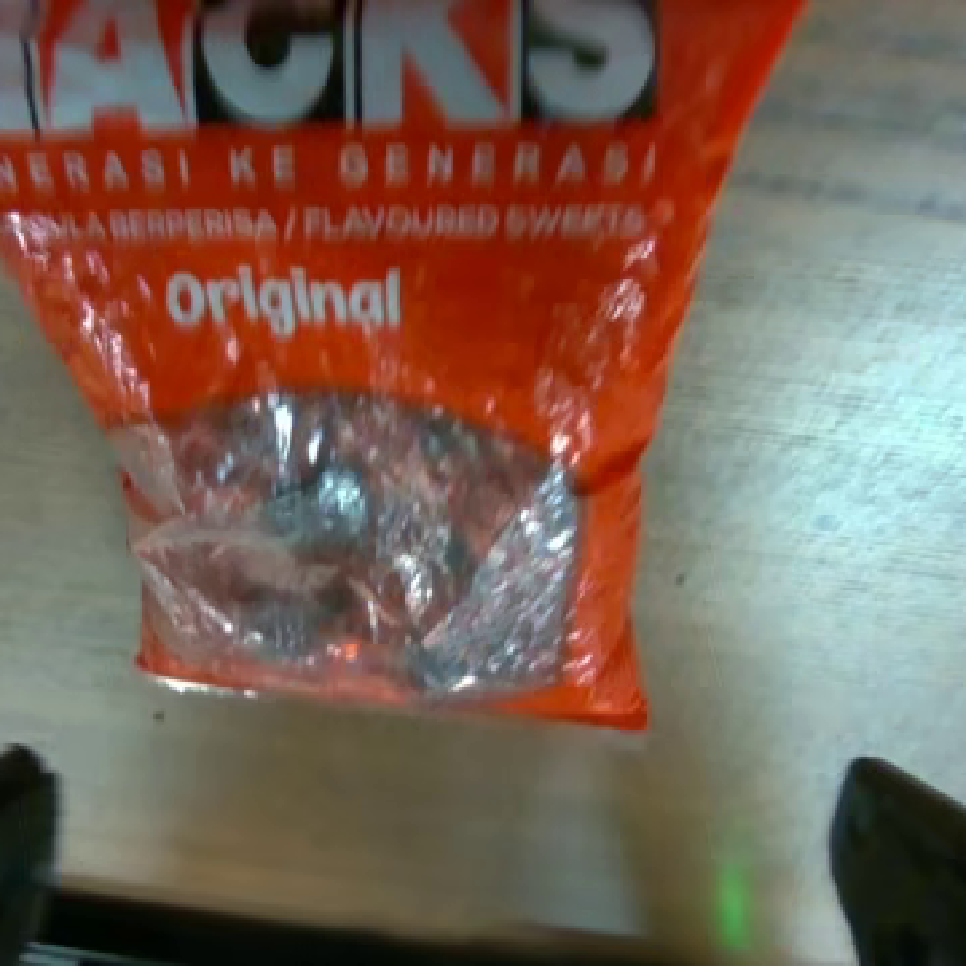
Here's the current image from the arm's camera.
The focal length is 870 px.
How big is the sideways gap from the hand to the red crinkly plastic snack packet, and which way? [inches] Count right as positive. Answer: -0.5
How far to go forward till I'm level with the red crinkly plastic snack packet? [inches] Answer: 1.4
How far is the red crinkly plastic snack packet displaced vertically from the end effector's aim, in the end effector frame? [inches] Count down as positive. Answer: -2.3
